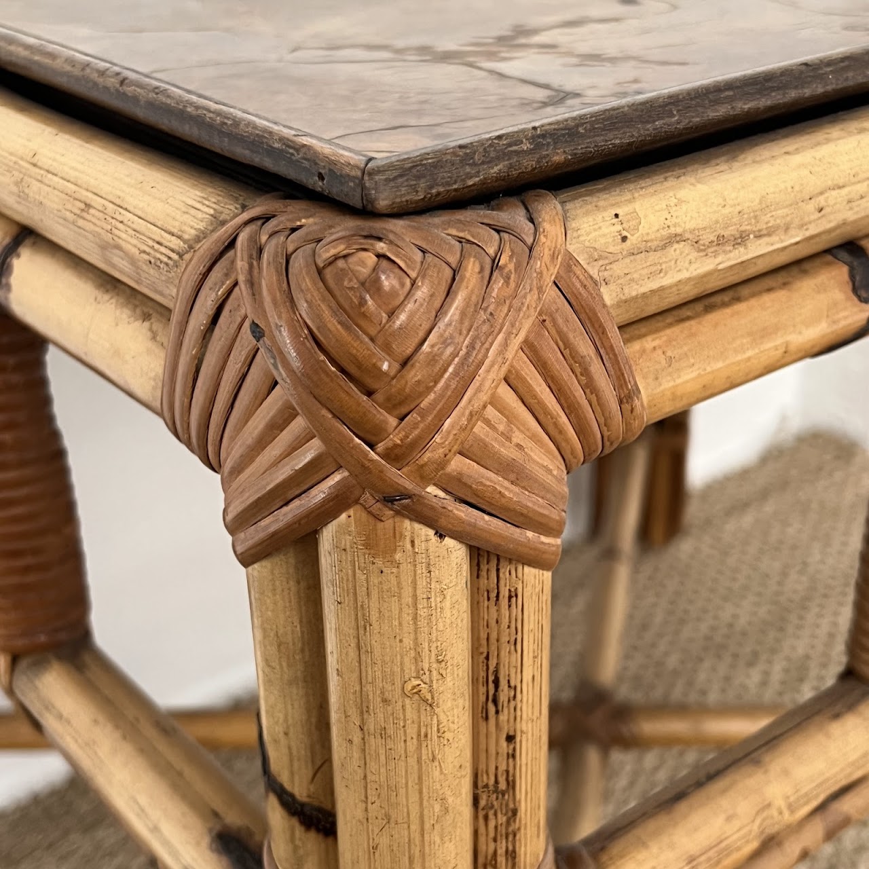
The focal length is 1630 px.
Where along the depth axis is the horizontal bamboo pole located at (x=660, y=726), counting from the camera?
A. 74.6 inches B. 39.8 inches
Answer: B
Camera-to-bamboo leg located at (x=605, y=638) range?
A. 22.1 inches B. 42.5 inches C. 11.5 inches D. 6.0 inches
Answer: B
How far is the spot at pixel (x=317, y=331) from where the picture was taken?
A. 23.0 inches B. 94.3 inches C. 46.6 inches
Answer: A
